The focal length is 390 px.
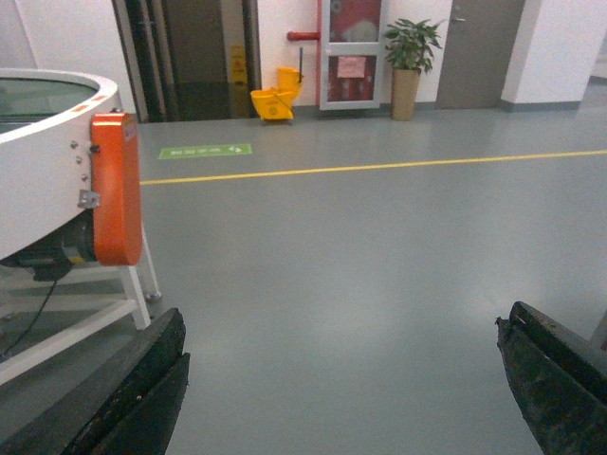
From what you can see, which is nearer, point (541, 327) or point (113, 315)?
point (541, 327)

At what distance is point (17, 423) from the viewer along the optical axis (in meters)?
1.133

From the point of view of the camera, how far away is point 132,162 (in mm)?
1124

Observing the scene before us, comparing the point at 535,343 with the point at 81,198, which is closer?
the point at 535,343

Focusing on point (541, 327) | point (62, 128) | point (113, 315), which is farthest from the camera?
point (113, 315)

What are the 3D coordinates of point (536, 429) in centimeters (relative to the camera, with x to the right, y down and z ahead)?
(5.9, 5.1, 10.1)

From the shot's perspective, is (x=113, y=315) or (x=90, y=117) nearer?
(x=90, y=117)

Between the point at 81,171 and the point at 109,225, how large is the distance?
158mm

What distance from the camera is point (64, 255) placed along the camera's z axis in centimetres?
107.0

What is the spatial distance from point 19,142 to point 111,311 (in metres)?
0.676

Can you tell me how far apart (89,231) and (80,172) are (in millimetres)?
166

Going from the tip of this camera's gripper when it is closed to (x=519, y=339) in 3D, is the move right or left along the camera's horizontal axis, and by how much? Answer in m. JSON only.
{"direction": "right", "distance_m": 0.043}

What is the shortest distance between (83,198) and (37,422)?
112.1 cm

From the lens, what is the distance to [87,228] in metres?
1.055

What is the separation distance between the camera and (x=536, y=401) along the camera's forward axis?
0.095 m

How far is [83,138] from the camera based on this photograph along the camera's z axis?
1.014 meters

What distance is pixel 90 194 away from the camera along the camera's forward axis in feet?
3.394

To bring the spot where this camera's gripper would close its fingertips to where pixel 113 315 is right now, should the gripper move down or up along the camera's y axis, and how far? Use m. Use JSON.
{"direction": "down", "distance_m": 0.250}

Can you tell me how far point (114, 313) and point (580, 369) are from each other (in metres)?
1.476

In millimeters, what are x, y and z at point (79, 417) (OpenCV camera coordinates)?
(-39, 30, 64)

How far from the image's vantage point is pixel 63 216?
38.09 inches

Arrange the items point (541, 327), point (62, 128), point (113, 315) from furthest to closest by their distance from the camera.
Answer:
point (113, 315)
point (62, 128)
point (541, 327)

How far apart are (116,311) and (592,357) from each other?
1.480m

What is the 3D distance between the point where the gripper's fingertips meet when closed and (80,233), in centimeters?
114.9

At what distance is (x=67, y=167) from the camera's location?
0.962 metres

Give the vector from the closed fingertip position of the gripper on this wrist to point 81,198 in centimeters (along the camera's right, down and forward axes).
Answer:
(-62.4, -12.5, 91.7)

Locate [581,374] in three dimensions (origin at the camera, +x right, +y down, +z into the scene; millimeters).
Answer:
(53, 27, 76)
